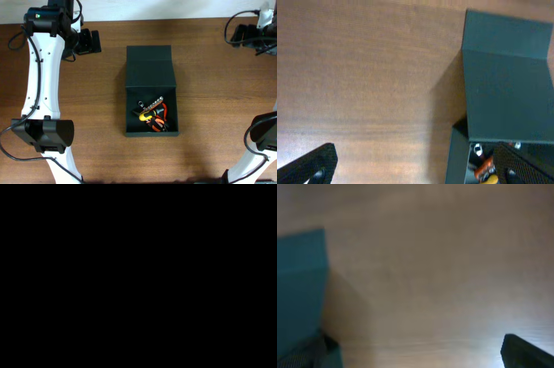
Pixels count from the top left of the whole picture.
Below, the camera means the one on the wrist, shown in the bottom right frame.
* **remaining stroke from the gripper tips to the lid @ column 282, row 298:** 23.2 centimeters.
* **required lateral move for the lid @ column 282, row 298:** Left.
